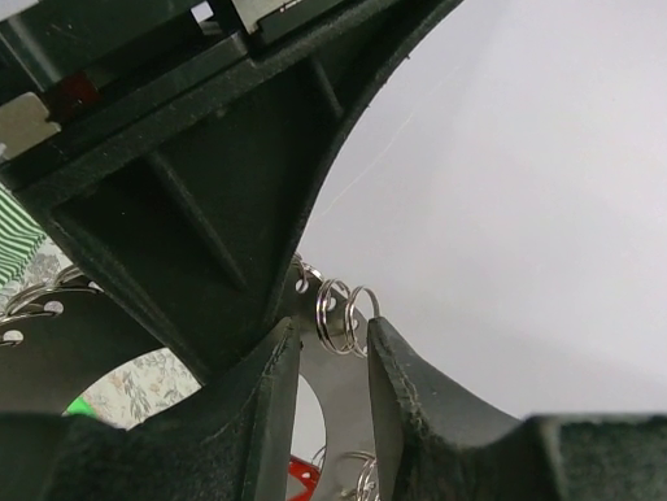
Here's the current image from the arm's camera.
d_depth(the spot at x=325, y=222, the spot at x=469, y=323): 128mm
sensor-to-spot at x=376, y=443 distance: 125mm
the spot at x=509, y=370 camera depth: 630mm
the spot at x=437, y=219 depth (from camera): 720mm
